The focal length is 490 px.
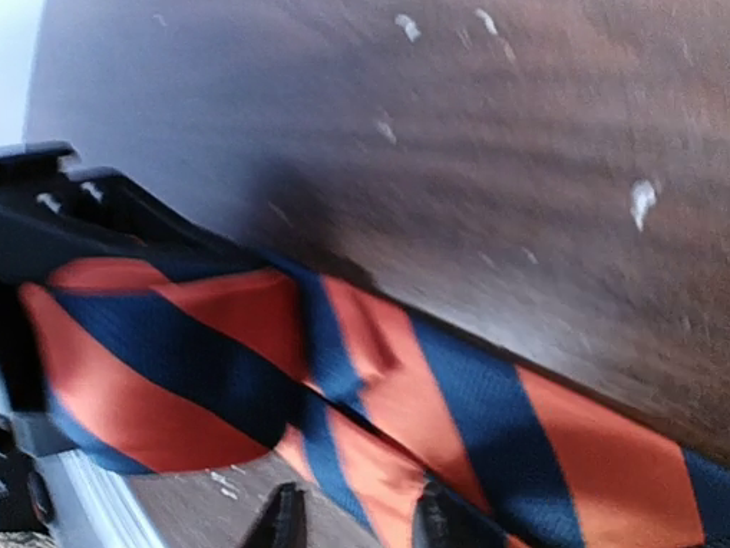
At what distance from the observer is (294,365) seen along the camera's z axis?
12.1 centimetres

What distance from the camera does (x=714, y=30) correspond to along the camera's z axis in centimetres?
6.0

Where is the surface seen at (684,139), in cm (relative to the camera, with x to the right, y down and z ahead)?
(5.4, -2.2, 6.7)

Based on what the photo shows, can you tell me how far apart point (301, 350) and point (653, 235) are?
0.09m

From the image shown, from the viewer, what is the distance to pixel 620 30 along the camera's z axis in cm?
7.2

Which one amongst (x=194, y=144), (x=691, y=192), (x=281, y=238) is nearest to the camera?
(x=691, y=192)

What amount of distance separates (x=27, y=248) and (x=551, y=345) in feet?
0.40

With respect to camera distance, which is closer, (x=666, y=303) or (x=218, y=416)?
(x=666, y=303)

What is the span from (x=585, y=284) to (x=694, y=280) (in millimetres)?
20

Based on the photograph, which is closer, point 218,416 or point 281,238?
point 218,416

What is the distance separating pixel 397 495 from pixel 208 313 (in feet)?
0.20

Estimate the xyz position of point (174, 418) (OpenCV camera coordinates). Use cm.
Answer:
(-4.4, 3.4, 10.5)

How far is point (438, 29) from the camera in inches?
3.89

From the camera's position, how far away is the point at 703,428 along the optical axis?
68 millimetres

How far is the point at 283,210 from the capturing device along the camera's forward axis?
0.460 ft

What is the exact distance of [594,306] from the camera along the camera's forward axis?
0.268 feet

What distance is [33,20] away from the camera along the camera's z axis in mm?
503

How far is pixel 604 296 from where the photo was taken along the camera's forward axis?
0.08m

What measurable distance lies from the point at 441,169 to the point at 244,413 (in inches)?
2.92

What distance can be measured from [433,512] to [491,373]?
0.03 meters

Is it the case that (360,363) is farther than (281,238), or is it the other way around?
(281,238)

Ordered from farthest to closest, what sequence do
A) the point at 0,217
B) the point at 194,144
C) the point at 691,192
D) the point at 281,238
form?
the point at 194,144, the point at 281,238, the point at 0,217, the point at 691,192

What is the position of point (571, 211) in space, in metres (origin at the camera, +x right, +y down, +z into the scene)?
(0.038, -0.011, 0.083)
